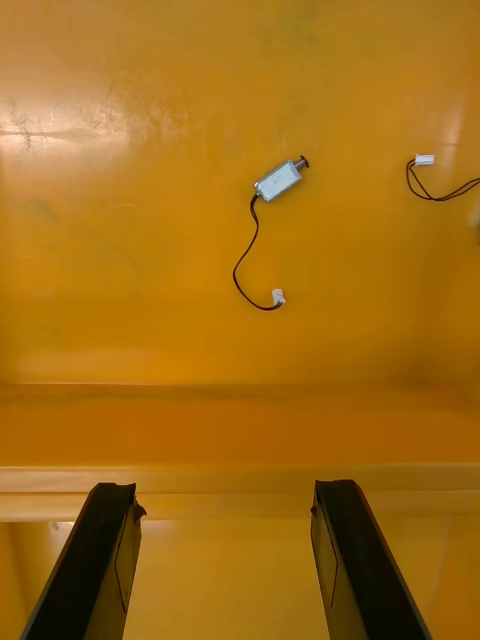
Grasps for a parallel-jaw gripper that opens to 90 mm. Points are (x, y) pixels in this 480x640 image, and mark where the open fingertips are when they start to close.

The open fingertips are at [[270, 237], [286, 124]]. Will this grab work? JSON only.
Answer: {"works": true}

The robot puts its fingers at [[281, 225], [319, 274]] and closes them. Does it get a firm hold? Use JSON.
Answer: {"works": false, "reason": "misses"}

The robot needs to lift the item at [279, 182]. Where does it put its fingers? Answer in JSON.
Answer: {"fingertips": [[257, 153], [294, 210]]}

